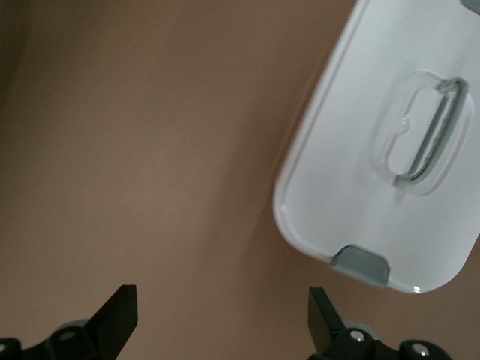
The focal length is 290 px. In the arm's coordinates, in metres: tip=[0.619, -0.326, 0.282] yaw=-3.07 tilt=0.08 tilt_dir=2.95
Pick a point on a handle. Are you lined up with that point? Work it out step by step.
Handle: pixel (457, 85)
Where the gripper would land: (221, 205)
Error right in the image ≈ 0.256 m
Error up in the image ≈ 0.144 m
Image right, in the arm's axes = (cos(yaw), sin(yaw)) = (cos(-3.07), sin(-3.07)) = (-0.997, -0.072)
Image up, in the arm's axes = (-sin(yaw), cos(yaw)) = (0.072, -0.997)
Move = error right × image right + error up × image up = 0.256 × (-0.997, -0.072) + 0.144 × (0.072, -0.997) = (-0.245, -0.162) m
Goal = tip + move = (0.619, -0.326) + (-0.245, -0.162) = (0.374, -0.488) m
Distance to move = √((-0.245)² + (-0.162)²) = 0.294 m
Lined up (within 0.02 m)? 0.294 ≥ 0.02, so no
